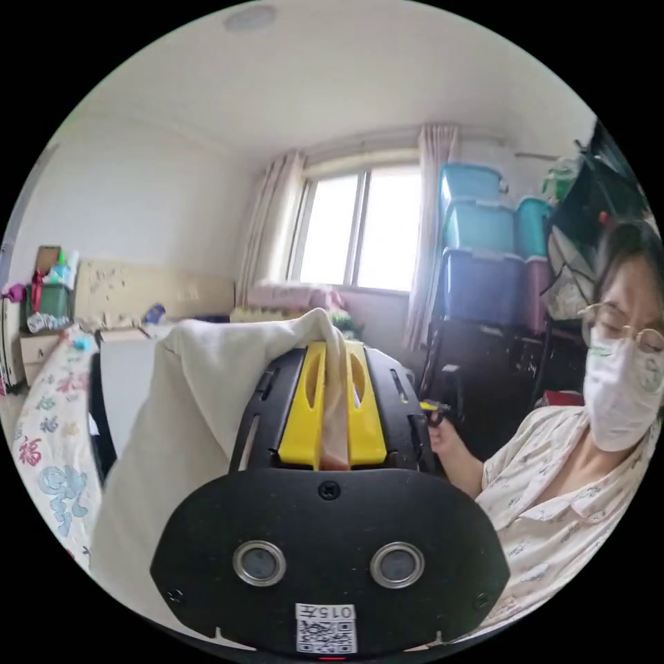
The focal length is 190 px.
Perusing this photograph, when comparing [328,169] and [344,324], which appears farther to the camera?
[328,169]

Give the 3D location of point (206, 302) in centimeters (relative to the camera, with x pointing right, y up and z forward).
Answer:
(-216.8, 59.3, 280.3)

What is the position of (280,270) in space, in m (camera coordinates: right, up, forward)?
(-0.871, 1.058, 2.879)

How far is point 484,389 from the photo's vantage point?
0.991 metres

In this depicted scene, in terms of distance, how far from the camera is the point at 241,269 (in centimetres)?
295.3

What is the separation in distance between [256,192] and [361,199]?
206.1 cm

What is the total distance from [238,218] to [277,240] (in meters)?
1.180

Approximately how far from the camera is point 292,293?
180.0 cm

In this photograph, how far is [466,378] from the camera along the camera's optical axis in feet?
3.408

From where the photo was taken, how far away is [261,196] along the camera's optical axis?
273.2cm

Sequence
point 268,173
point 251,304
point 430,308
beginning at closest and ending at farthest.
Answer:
point 430,308 → point 251,304 → point 268,173

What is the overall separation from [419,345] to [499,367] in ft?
2.729

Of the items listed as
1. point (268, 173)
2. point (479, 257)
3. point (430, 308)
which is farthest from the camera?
point (268, 173)

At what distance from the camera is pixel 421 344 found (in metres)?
1.710

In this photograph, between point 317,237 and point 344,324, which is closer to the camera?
point 344,324

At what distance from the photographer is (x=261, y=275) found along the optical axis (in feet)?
9.092

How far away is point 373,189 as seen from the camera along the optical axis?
2.356 metres

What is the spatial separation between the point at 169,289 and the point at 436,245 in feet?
11.555

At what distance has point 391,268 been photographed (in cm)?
228.5

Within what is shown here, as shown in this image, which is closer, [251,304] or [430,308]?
[430,308]

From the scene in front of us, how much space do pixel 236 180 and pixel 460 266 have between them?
395.4cm

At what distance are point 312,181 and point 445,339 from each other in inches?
138.88

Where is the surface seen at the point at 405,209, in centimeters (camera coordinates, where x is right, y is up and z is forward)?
(93.1, 170.0, 215.0)
